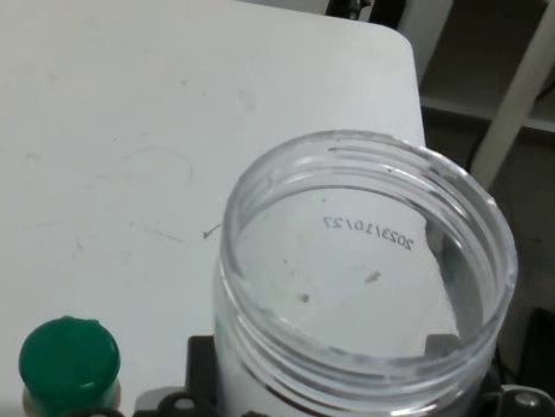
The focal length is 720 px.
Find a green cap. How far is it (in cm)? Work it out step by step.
Location: (70, 355)
Opposite edges: (23, 380), (117, 351)
Apparent size = √((117 − 23)² + (380 − 351)²) = 98 px
Real size ≈ 3.4 cm
Distance from the camera = focal length × real size / apparent size = 720 × 3.4 / 98 = 25.0 cm
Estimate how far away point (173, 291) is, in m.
0.41
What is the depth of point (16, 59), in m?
0.53
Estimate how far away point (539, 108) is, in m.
1.07
